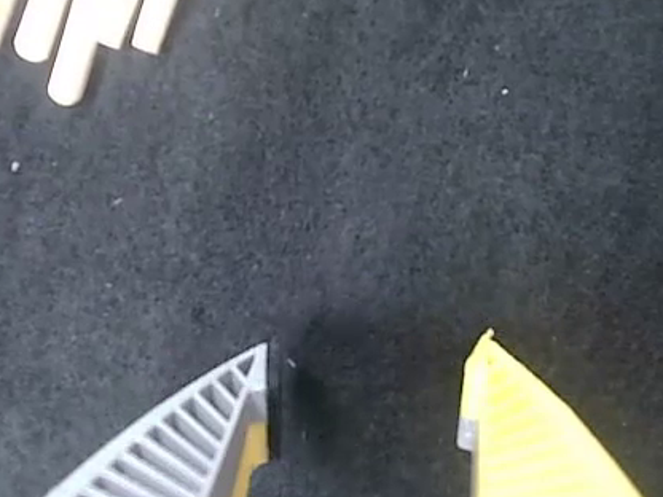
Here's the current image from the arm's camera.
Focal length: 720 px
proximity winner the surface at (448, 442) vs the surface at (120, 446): surface at (120, 446)
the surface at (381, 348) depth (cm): 13
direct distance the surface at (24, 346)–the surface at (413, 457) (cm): 7
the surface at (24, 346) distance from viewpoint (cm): 13
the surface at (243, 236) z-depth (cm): 13
